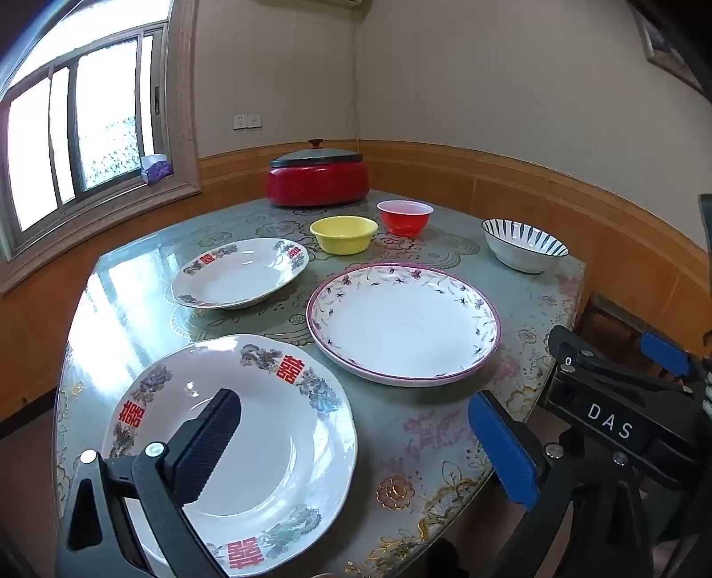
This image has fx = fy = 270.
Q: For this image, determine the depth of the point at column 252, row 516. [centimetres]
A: Around 13.2 cm.
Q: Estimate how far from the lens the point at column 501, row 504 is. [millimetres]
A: Around 670 mm.
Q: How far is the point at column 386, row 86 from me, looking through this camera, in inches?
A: Around 50.4 in.
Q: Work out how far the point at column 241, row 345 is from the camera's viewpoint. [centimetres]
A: Around 22.9 cm.
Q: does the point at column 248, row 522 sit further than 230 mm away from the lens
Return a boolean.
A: False
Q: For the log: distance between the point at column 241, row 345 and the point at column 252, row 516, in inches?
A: Around 5.7 in.
